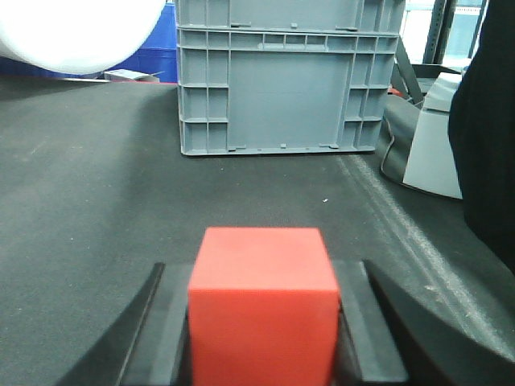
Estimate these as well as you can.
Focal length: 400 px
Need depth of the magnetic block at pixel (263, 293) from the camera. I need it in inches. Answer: 3.3 in.
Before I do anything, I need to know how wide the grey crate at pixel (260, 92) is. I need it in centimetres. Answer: 22.3 cm.
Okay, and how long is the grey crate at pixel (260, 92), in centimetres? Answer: 39.6 cm.
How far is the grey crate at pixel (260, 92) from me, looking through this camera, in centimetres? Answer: 74.8 cm.
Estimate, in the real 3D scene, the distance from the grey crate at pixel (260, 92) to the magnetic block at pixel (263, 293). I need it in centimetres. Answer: 68.9 cm.
